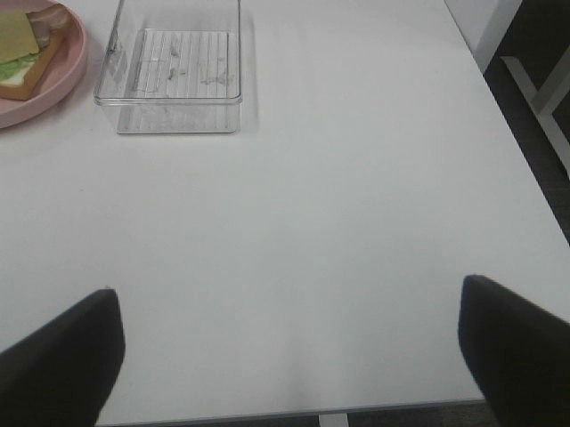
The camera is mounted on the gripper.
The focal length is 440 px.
(1) Determine, in the wrist camera frame, whether the TCP must shift up or down to point straight at the plate @ (53, 89).
a) up
b) down
Solution: a)
(2) sideways move needed to align with the plate @ (53, 89)?
a) right by 214 mm
b) left by 214 mm
Solution: b)
(3) Approach-axis distance from fingertips to the plate @ (53, 89), please.
a) 342 mm
b) 217 mm
Solution: a)
